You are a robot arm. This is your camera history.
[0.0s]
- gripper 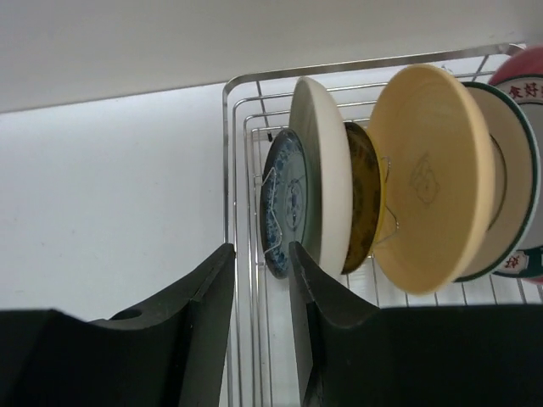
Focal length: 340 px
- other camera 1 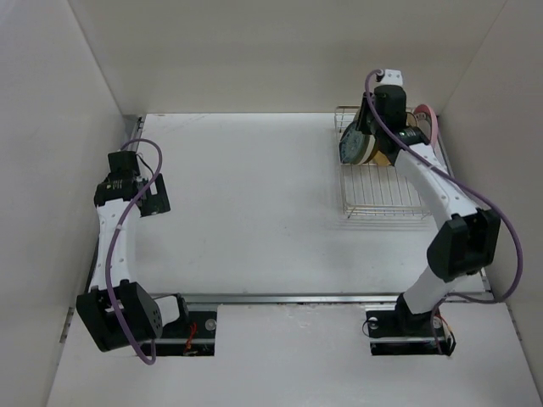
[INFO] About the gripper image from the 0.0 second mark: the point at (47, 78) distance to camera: 17.8 inches
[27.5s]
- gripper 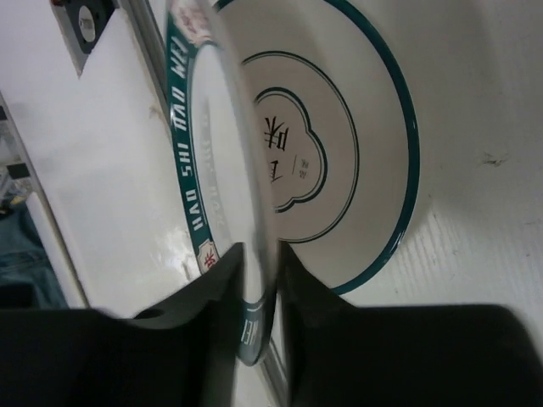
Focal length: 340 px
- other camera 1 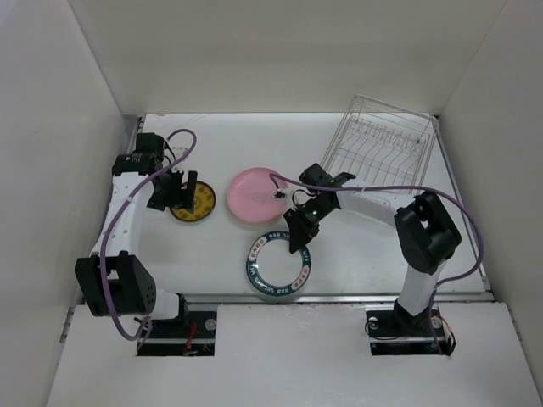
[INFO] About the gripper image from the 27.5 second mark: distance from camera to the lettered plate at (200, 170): 9.5 inches
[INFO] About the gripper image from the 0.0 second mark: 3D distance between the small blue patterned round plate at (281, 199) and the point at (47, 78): 14.5 inches
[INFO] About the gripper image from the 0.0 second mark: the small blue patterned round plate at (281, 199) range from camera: 14.3 inches
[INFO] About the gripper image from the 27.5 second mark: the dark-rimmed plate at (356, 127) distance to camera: 6.7 inches
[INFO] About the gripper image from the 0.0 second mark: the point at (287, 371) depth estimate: 14.5 inches
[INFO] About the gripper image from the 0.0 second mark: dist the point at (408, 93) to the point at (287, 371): 12.2 inches
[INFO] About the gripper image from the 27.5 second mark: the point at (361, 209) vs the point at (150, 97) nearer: the point at (361, 209)
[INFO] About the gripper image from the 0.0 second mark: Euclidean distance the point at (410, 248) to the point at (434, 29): 11.7 inches
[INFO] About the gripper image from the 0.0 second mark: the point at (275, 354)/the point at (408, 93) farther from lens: the point at (275, 354)
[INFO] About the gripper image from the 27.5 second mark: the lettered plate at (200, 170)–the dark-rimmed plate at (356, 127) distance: 4.7 inches
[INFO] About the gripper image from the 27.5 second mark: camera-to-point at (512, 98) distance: 4.9 inches
